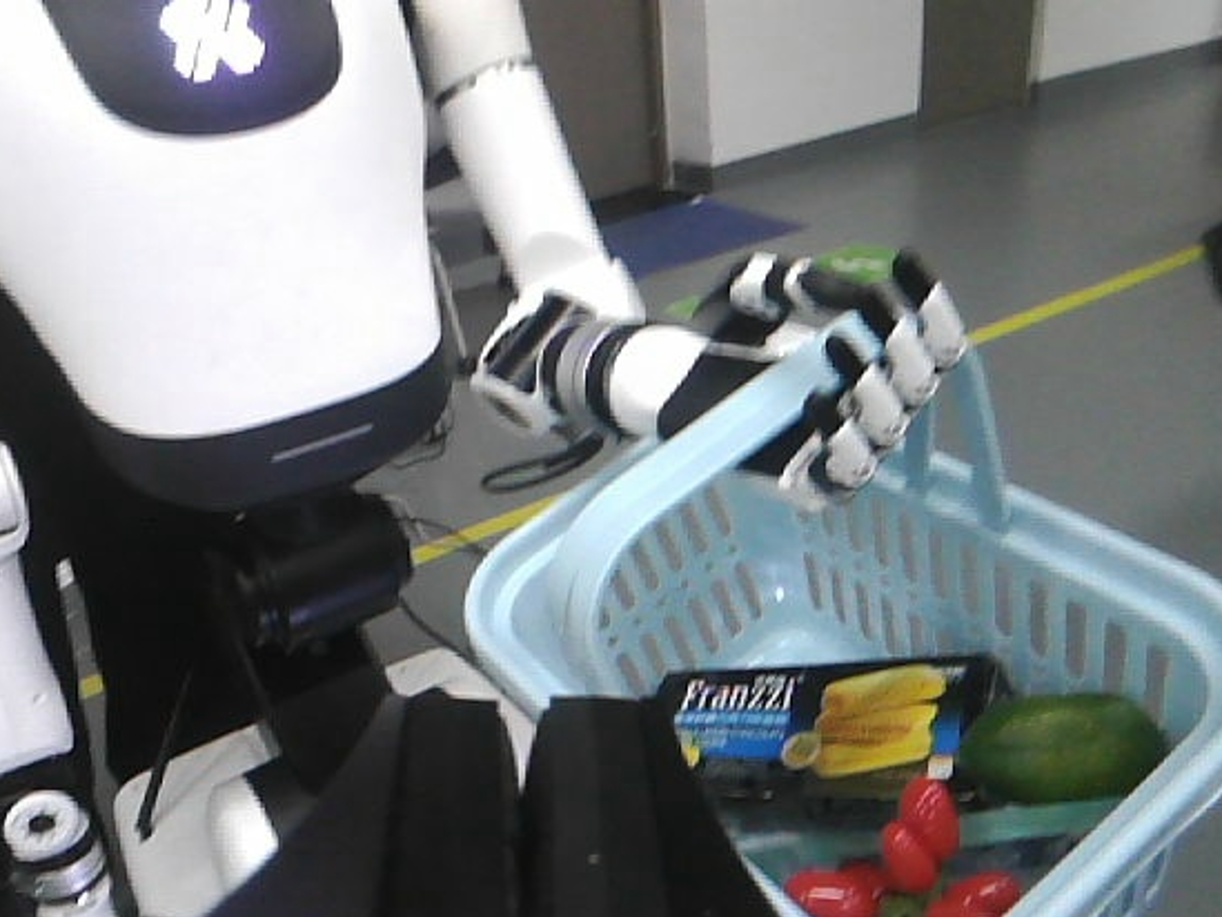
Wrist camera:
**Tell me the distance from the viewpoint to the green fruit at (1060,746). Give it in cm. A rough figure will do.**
Roughly 47 cm.

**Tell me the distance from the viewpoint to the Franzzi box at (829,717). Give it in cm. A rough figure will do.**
Roughly 54 cm.

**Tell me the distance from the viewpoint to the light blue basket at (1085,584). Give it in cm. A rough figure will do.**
Roughly 47 cm.

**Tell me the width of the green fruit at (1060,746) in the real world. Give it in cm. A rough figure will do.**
5 cm wide.

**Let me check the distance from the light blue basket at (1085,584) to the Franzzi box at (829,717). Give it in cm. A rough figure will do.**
Approximately 14 cm.

